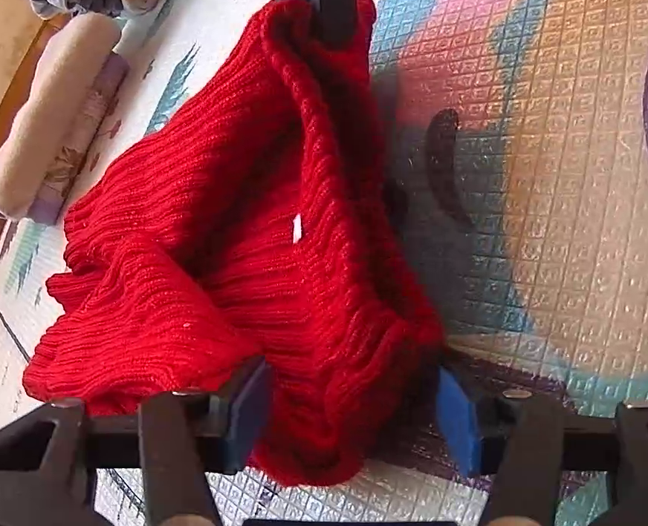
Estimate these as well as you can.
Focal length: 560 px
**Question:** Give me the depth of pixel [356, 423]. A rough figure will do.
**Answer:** 16 cm

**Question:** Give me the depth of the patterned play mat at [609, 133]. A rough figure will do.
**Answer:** 15 cm

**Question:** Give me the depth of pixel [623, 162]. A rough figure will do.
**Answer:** 14 cm

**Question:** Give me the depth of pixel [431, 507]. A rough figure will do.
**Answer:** 15 cm

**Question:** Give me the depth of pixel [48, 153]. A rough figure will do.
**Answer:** 55 cm

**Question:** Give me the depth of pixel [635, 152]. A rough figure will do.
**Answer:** 14 cm

